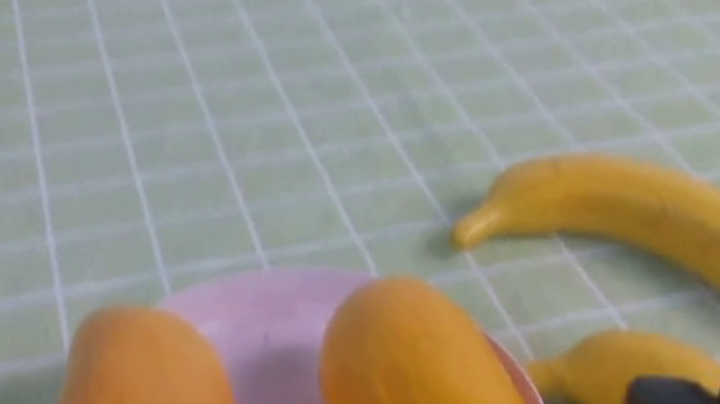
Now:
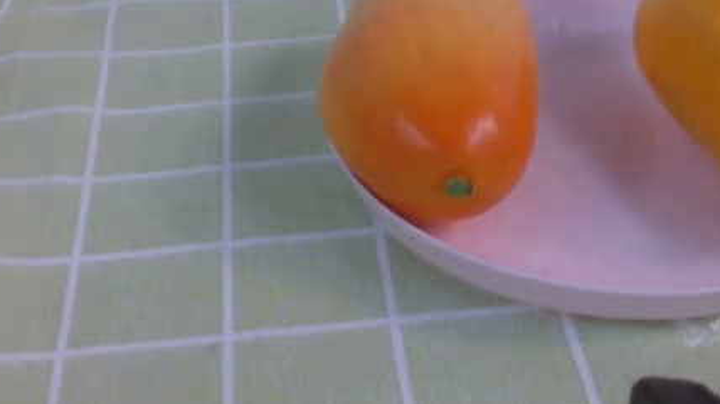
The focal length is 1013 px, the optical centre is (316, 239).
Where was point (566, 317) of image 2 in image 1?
out of view
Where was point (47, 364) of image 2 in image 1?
out of view
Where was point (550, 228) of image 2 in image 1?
out of view
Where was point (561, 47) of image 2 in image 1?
[265, 361]
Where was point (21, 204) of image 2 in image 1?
out of view
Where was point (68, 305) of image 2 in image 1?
out of view
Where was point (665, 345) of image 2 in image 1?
out of view
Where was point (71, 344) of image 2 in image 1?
out of view
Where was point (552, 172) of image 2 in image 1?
out of view
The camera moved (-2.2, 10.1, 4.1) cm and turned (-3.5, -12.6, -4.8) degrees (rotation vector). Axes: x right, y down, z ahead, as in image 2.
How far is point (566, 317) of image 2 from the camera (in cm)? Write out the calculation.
Match in image 1: out of view, so can't triangulate
Depth: about 28.9 cm
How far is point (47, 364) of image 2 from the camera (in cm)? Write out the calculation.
Match in image 1: out of view, so can't triangulate
Depth: about 29.1 cm
